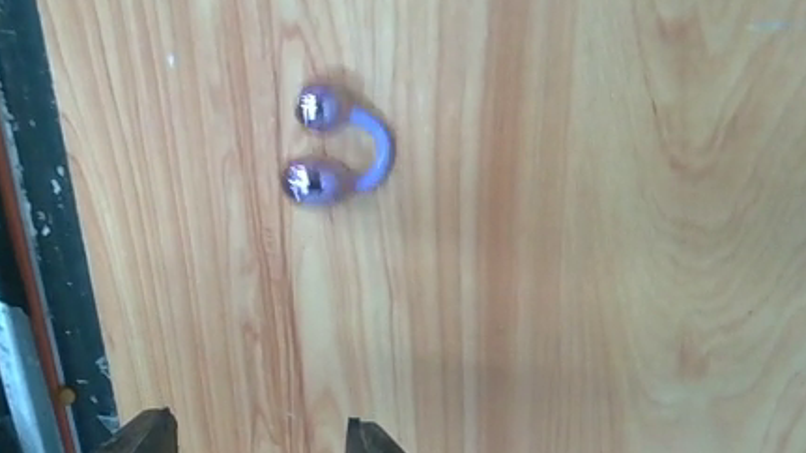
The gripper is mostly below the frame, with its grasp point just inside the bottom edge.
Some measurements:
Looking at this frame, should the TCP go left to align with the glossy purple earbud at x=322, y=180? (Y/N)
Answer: N
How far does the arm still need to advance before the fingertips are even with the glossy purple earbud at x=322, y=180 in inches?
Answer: around 3.2 in
